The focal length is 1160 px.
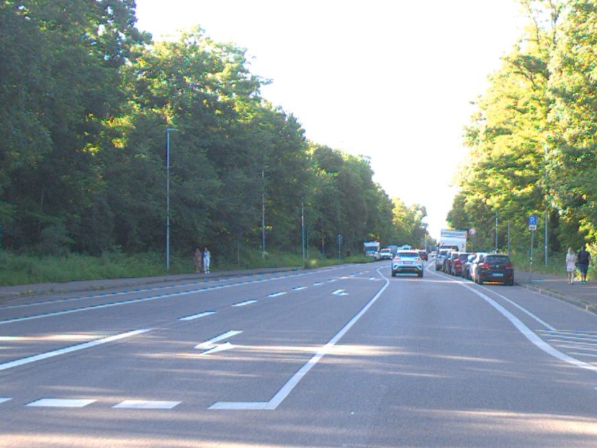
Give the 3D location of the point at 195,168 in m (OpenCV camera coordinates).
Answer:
(-6.72, -3.48, 78.77)

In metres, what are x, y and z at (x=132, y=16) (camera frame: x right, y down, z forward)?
(-9.37, -11.30, 68.80)

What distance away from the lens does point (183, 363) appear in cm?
1589

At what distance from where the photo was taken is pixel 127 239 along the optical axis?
78.0 metres

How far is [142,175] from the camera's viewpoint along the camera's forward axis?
252 feet

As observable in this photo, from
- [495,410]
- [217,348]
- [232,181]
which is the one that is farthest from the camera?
[232,181]

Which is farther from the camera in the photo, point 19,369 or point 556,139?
point 556,139

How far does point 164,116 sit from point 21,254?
1671 cm

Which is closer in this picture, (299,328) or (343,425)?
(343,425)

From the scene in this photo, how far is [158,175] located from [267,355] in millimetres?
56960

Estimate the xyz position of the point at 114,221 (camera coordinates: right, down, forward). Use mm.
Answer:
(-11002, -128, 72841)

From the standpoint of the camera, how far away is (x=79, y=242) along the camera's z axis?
228 feet

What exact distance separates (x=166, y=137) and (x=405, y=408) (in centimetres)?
6670

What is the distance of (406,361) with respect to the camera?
52.2 feet

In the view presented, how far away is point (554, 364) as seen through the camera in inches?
634

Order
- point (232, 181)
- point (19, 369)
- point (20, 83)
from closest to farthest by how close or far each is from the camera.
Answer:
point (19, 369)
point (20, 83)
point (232, 181)

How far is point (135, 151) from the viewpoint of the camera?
73.6m

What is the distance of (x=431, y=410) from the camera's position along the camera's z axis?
1103cm

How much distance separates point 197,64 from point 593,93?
29.1 metres

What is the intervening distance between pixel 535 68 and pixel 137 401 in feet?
208

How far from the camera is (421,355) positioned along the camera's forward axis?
1690 cm

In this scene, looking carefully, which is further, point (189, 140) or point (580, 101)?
point (189, 140)

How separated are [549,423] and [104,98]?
189ft
